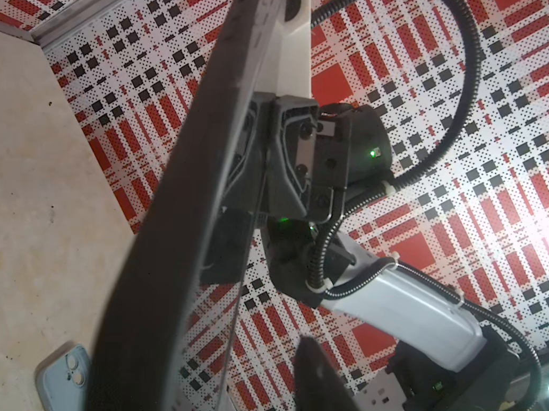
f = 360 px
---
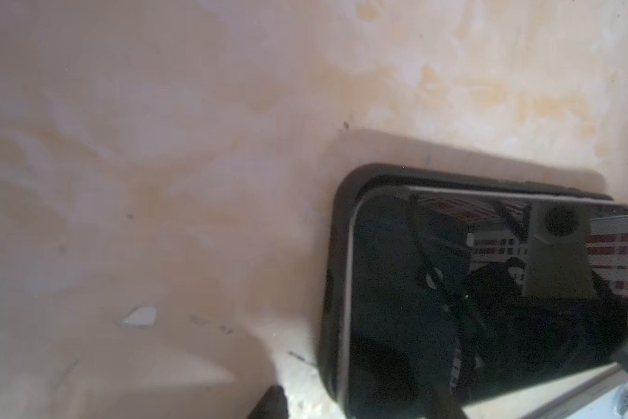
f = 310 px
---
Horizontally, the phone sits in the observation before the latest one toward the left.
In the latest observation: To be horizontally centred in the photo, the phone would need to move left.
